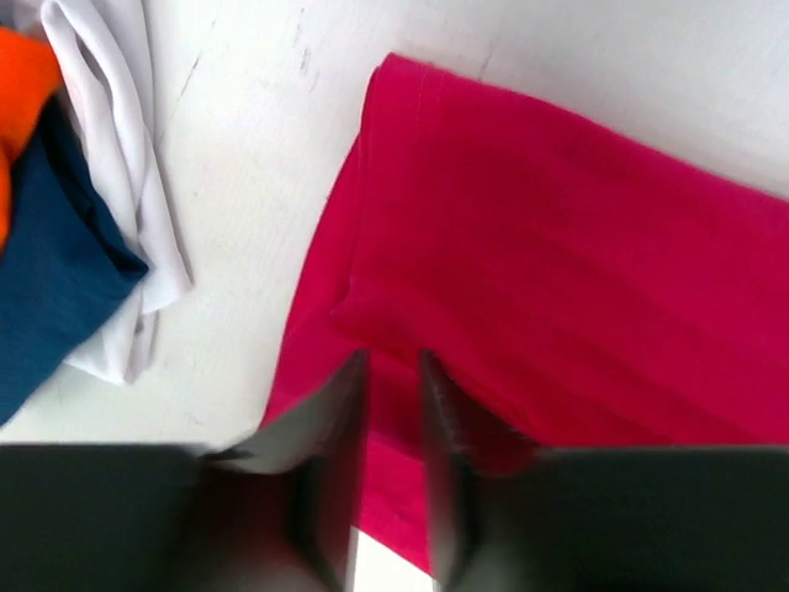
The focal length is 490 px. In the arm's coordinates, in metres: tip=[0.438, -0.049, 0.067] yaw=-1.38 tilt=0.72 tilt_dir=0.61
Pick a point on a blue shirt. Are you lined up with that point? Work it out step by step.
Blue shirt: pixel (48, 270)
Going straight down, the gripper lands at: (434, 319)
Gap right in the picture ~ -0.162 m
Gap up in the picture ~ 0.018 m
Picture right, in the arm's axes = (cos(yaw), sin(yaw)) = (cos(-1.38), sin(-1.38)) = (0.190, -0.982)
Picture up, in the arm's axes = (-sin(yaw), cos(yaw)) = (0.982, 0.190)
Move = gap right * picture right + gap up * picture up = -0.162 * (0.190, -0.982) + 0.018 * (0.982, 0.190) = (-0.013, 0.163) m
Goal = tip + move = (0.438, -0.049) + (-0.013, 0.163) = (0.425, 0.114) m
Distance to move = sqrt((-0.013)**2 + 0.163**2) = 0.164 m
Lined up (within 0.02 m)? 0.164 >= 0.02, so no
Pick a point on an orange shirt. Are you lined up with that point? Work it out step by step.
Orange shirt: pixel (19, 88)
Going straight down, the gripper lands at: (434, 319)
Gap right in the picture ~ -0.151 m
Gap up in the picture ~ 0.089 m
Picture right, in the arm's axes = (cos(yaw), sin(yaw)) = (cos(-1.38), sin(-1.38)) = (0.190, -0.982)
Picture up, in the arm's axes = (-sin(yaw), cos(yaw)) = (0.982, 0.190)
Move = gap right * picture right + gap up * picture up = -0.151 * (0.190, -0.982) + 0.089 * (0.982, 0.190) = (0.059, 0.165) m
Goal = tip + move = (0.438, -0.049) + (0.059, 0.165) = (0.497, 0.116) m
Distance to move = sqrt(0.059**2 + 0.165**2) = 0.175 m
Lined up (within 0.02 m)? 0.175 >= 0.02, so no
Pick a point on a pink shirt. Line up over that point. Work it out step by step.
Pink shirt: pixel (554, 270)
Going straight down, the gripper lands at: (434, 319)
Gap right in the picture ~ 0.044 m
Gap up in the picture ~ 0.022 m
Picture right, in the arm's axes = (cos(yaw), sin(yaw)) = (cos(-1.38), sin(-1.38)) = (0.190, -0.982)
Picture up, in the arm's axes = (-sin(yaw), cos(yaw)) = (0.982, 0.190)
Move = gap right * picture right + gap up * picture up = 0.044 * (0.190, -0.982) + 0.022 * (0.982, 0.190) = (0.030, -0.039) m
Goal = tip + move = (0.438, -0.049) + (0.030, -0.039) = (0.468, -0.088) m
Distance to move = sqrt(0.030**2 + (-0.039)**2) = 0.049 m
Already lined up (within 0.02 m)? 0.049 >= 0.02, so no
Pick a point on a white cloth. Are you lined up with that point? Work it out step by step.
White cloth: pixel (117, 149)
Going straight down, the gripper lands at: (434, 319)
Gap right in the picture ~ -0.137 m
Gap up in the picture ~ 0.068 m
Picture right, in the arm's axes = (cos(yaw), sin(yaw)) = (cos(-1.38), sin(-1.38)) = (0.190, -0.982)
Picture up, in the arm's axes = (-sin(yaw), cos(yaw)) = (0.982, 0.190)
Move = gap right * picture right + gap up * picture up = -0.137 * (0.190, -0.982) + 0.068 * (0.982, 0.190) = (0.041, 0.147) m
Goal = tip + move = (0.438, -0.049) + (0.041, 0.147) = (0.479, 0.098) m
Distance to move = sqrt(0.041**2 + 0.147**2) = 0.153 m
Lined up (within 0.02 m)? 0.153 >= 0.02, so no
